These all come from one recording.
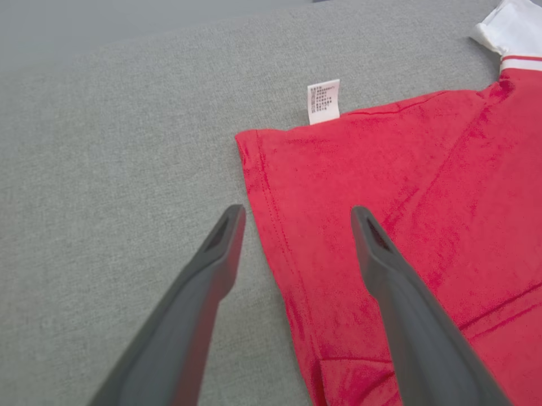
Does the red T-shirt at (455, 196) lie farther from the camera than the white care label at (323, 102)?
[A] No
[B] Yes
A
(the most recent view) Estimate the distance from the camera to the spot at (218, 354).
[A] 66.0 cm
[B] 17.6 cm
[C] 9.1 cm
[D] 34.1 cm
B
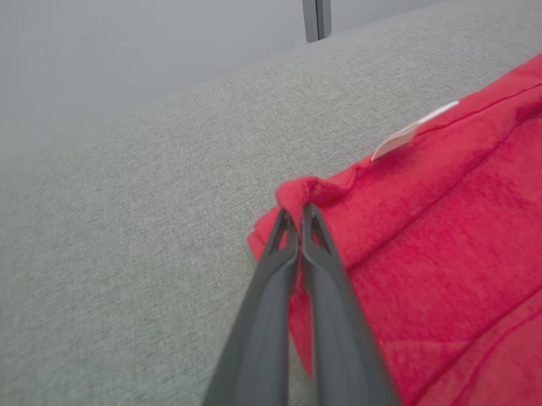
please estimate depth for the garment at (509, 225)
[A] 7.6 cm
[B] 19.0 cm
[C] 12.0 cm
C
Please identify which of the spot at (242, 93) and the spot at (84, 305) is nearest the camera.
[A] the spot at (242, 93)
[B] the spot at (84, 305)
B
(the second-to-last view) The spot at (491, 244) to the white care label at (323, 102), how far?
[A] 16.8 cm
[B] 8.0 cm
A
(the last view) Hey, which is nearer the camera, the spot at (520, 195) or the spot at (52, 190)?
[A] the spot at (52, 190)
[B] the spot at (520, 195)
B
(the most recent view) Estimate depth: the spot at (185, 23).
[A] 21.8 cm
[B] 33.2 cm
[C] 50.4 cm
C
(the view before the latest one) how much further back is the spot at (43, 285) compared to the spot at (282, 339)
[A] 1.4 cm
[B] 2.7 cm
B
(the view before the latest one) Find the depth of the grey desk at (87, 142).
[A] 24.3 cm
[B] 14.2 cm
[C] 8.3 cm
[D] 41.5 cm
A
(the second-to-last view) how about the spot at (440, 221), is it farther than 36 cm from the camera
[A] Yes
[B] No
B
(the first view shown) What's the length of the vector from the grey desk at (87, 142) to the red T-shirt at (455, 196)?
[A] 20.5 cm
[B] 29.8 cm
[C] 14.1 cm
B
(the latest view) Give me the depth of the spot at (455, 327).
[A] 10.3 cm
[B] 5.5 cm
A
